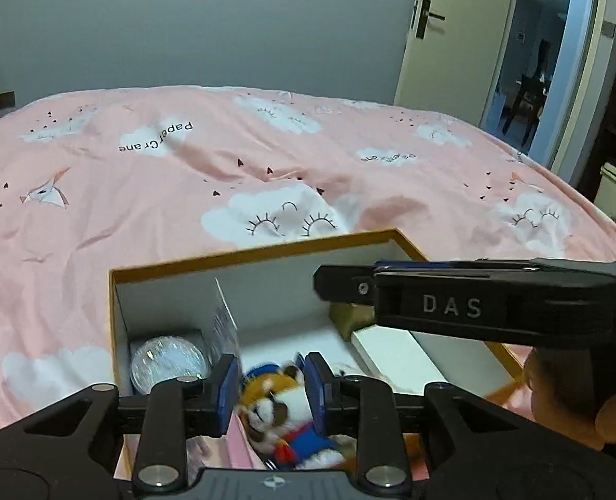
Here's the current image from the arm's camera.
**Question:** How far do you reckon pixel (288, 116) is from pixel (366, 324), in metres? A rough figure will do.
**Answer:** Straight line: 0.72 metres.

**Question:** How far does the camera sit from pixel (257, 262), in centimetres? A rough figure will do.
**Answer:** Pixel (257, 262) sits about 37 centimetres away.

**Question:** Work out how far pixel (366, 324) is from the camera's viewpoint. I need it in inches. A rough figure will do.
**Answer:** That's 16 inches.

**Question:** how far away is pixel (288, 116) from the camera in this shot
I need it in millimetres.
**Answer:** I'd estimate 978 millimetres.

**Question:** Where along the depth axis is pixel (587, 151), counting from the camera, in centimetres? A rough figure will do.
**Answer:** 180 centimetres from the camera.

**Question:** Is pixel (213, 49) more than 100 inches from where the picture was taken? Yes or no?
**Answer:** no

